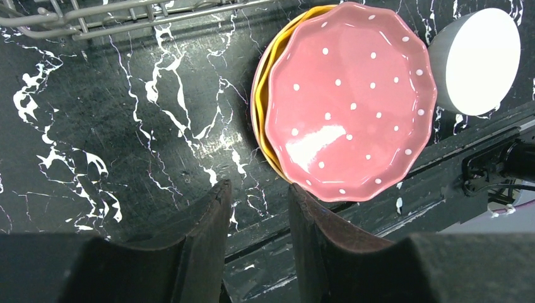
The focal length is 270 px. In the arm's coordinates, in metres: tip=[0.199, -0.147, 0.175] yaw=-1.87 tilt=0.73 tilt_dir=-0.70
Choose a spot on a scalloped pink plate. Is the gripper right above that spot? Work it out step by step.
Scalloped pink plate: pixel (353, 88)
Spot straight below the gripper: (211, 140)
Offset right in the image ≈ 0.140 m
Offset up in the image ≈ 0.055 m
Image right, in the arm's axes = (cos(yaw), sin(yaw)) = (cos(-1.87), sin(-1.87)) = (-0.295, -0.956)
Image up, in the arm's axes = (-sin(yaw), cos(yaw)) = (0.956, -0.295)
Move = offset right * image right + offset up * image up = 0.140 * (-0.295, -0.956) + 0.055 * (0.956, -0.295) = (0.011, -0.150) m
New position = tip + move = (0.199, -0.147) + (0.011, -0.150) = (0.210, -0.297) m
Length of the move = sqrt(0.011^2 + (-0.150)^2) = 0.150 m
Lined up (within 0.02 m)? 0.150 >= 0.02, so no
